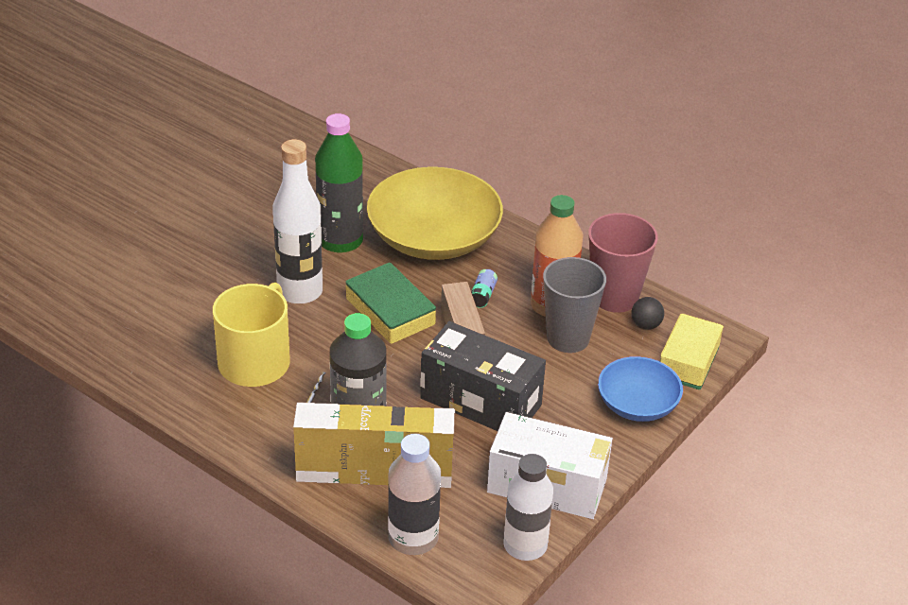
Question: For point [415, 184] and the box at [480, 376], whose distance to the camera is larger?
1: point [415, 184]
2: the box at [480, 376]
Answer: 1

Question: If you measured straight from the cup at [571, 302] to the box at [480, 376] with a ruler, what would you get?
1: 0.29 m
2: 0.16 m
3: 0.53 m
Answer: 2

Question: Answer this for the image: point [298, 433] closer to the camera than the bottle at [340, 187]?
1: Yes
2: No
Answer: 1

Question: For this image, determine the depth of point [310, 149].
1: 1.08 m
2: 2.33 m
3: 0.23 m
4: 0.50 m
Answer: 2

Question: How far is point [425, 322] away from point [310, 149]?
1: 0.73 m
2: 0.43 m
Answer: 2

